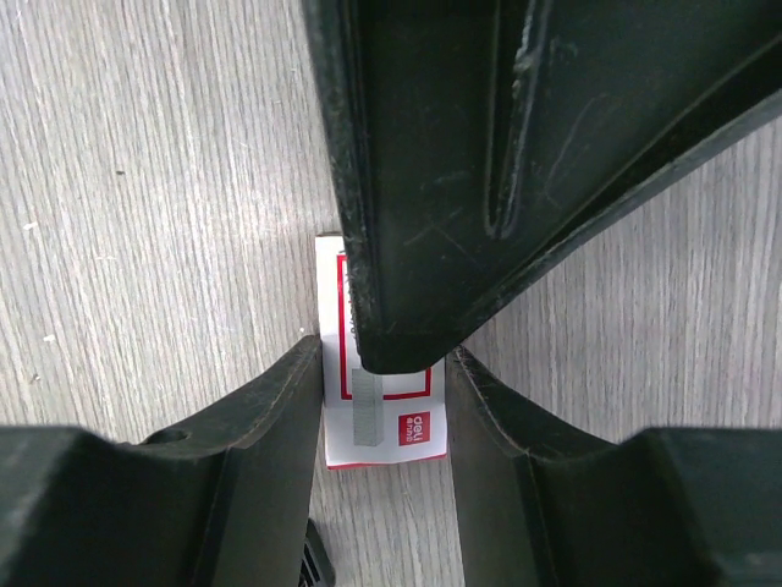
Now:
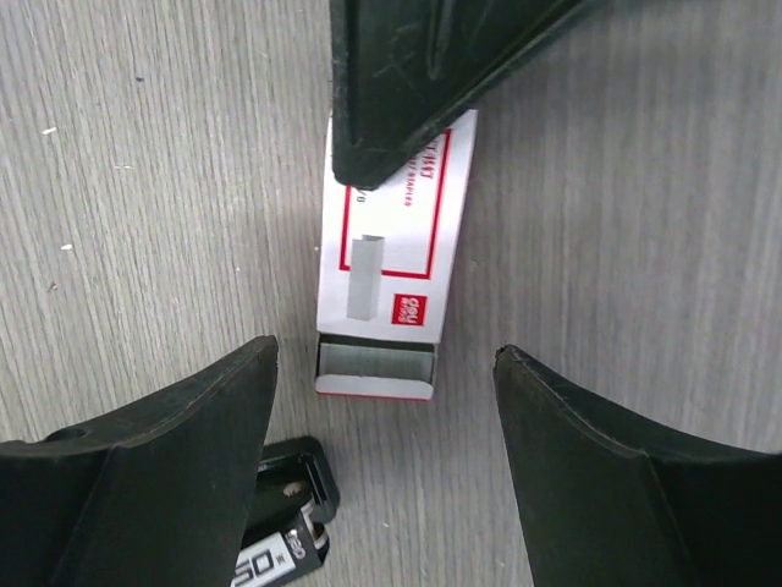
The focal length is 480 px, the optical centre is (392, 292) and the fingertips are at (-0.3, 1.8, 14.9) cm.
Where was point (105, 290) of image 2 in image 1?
[89, 379]
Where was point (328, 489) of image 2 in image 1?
[321, 569]
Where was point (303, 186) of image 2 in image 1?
[286, 270]
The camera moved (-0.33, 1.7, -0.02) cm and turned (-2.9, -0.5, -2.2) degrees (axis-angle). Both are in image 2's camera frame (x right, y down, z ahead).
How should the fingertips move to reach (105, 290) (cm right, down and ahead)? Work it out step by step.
Match in image 1: (89, 379)
Lens distortion: small
Without the rotation = (89, 379) rotated by (2.9, 0.5, 2.2) degrees = (94, 342)
Disparity in y = 342 - 290 = 52 px
Pixels from centre = 342 - 292 = 50 px
Depth = (focal length · move down - pixels from centre · move ahead) / disparity = (480 · 1.7 - 50 · (-0.02)) / 52 = (816 - (-1)) / 52 = 817 / 52 = 15.7 cm
Right of the camera = (x - centre x) · depth / focal length = (105 - 392) · 15.7 / 480 = -9.4 cm
Down from the camera = (y - centre y) · depth / focal length = (290 - 292) · 15.7 / 480 = -0.1 cm
From the fingertips = (right, down, depth) - fingertips = (-9.4, -0.1, 15.7) - (-0.3, 1.8, 14.9) = (-9.1, -1.9, 0.8) cm
Would the fingertips close on that exact spot? no
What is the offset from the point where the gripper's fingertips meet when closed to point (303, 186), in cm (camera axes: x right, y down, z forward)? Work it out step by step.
Match in image 1: (286, 270)
Lens distortion: small
Without the rotation = (286, 270) rotated by (2.9, 0.5, 2.2) degrees = (291, 242)
Disparity in y = 242 - 186 = 56 px
Pixels from centre = 242 - 292 = -50 px
Depth = (focal length · move down - pixels from centre · move ahead) / disparity = (480 · 1.7 - (-50) · (-0.02)) / 56 = (816 - 1) / 56 = 815 / 56 = 14.6 cm
Right of the camera = (x - centre x) · depth / focal length = (303 - 392) · 14.6 / 480 = -2.7 cm
Down from the camera = (y - centre y) · depth / focal length = (186 - 292) · 14.6 / 480 = -3.2 cm
From the fingertips = (right, down, depth) - fingertips = (-2.7, -3.2, 14.6) - (-0.3, 1.8, 14.9) = (-2.4, -5.0, -0.3) cm
Would the fingertips close on that exact spot? no
